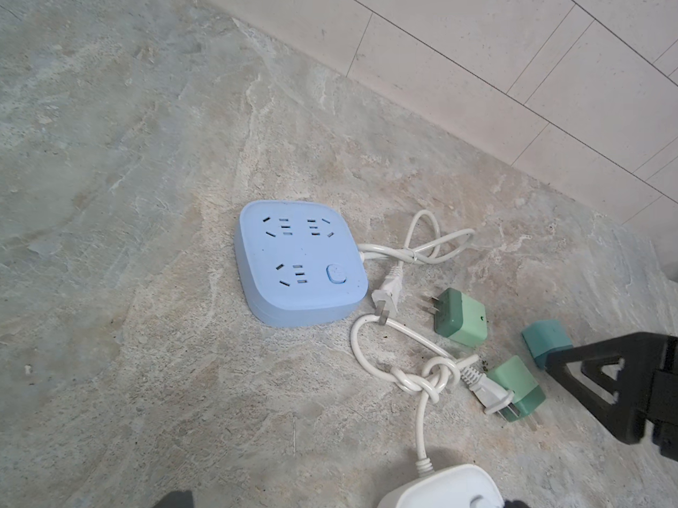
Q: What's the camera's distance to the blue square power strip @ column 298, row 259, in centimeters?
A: 27.8
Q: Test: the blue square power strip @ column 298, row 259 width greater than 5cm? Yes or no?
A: Yes
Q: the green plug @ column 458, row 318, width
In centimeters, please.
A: 5.3
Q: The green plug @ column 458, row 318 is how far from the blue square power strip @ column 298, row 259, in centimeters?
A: 16.0
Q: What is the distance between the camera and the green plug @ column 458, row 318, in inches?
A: 13.2
